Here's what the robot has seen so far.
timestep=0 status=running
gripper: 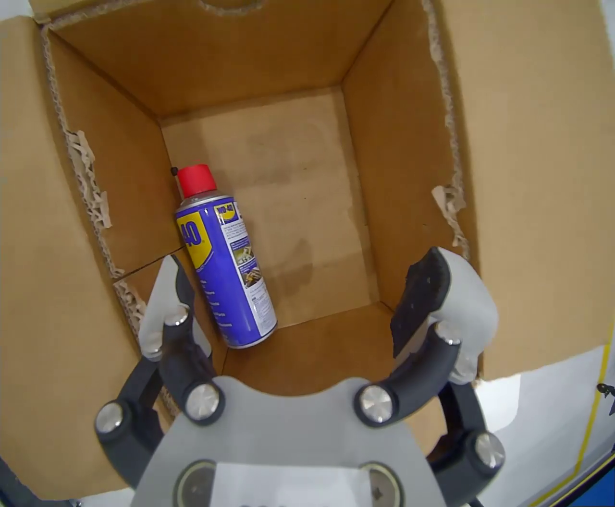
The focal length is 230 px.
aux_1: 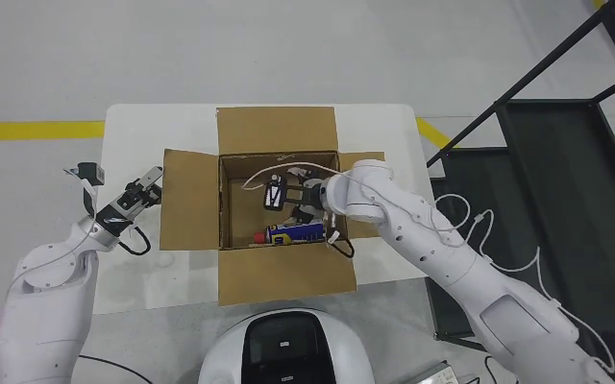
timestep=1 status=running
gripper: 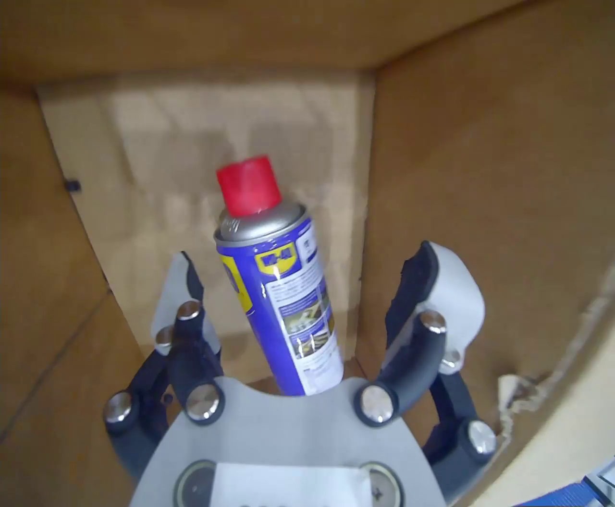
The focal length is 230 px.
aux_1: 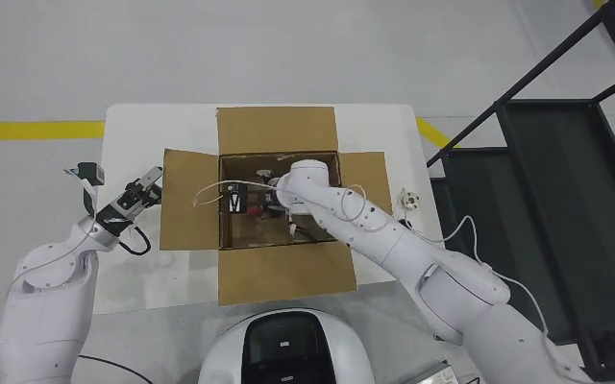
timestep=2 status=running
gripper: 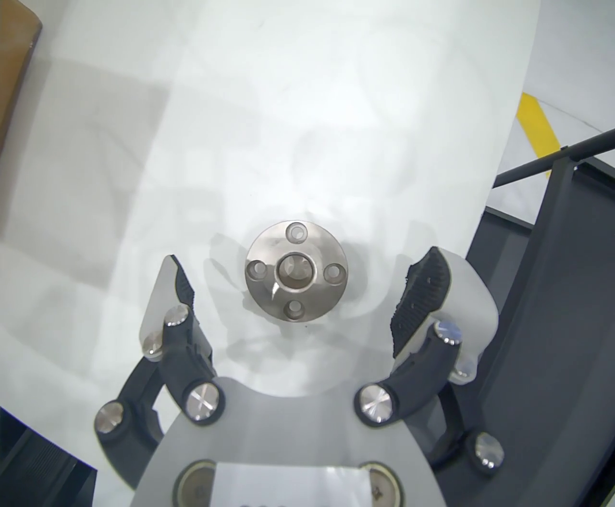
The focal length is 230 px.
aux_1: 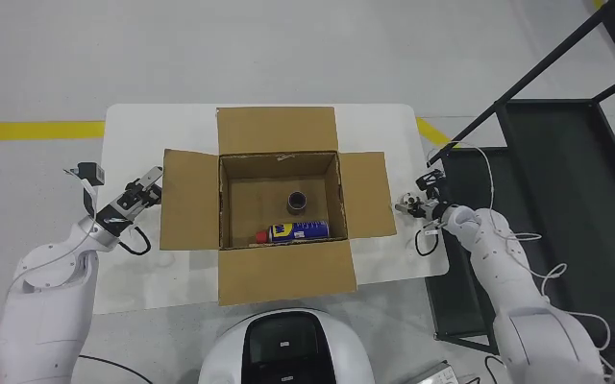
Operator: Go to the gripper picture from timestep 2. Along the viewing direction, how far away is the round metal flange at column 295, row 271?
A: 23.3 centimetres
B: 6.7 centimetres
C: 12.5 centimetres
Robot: C: 12.5 centimetres
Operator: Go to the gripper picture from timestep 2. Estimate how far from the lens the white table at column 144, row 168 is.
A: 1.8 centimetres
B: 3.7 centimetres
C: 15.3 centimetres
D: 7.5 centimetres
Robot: C: 15.3 centimetres
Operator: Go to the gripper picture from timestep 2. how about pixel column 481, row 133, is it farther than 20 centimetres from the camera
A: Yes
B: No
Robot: B: No
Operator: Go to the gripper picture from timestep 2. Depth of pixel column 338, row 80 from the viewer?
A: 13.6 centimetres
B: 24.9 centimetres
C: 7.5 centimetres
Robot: A: 13.6 centimetres
